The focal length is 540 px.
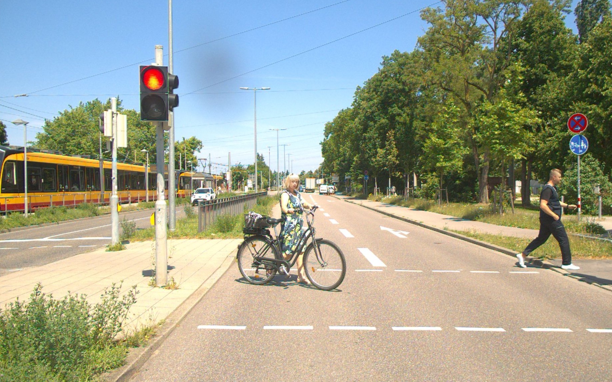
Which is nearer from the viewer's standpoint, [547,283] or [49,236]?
[547,283]

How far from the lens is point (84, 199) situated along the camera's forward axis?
117 feet

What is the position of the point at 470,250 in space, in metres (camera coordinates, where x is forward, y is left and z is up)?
(12.87, -3.94, -1.37)

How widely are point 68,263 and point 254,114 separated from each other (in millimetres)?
31622

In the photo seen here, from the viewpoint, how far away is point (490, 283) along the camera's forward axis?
8733mm

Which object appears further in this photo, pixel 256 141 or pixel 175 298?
pixel 256 141

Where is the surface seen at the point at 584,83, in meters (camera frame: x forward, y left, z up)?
(29.93, -15.59, 5.72)

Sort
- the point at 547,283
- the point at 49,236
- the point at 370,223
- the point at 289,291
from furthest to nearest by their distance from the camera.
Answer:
the point at 370,223, the point at 49,236, the point at 547,283, the point at 289,291

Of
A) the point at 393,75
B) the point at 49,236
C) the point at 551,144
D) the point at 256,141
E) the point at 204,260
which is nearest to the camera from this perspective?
the point at 204,260

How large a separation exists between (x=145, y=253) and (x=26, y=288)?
3954mm

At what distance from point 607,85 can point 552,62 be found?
9.96 m

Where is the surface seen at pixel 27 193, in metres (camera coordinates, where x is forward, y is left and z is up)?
(28.29, 14.44, -0.15)

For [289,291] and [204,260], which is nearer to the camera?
[289,291]

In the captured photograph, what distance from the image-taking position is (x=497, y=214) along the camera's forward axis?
21.1 meters

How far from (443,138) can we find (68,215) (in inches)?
805

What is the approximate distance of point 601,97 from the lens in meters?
29.8

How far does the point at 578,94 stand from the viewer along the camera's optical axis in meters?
32.7

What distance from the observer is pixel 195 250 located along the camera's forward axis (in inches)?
463

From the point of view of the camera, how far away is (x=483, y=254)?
12.1 metres

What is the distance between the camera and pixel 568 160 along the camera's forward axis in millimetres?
28678

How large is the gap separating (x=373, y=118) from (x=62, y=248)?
48610mm

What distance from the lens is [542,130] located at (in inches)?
1290

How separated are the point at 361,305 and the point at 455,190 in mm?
37642
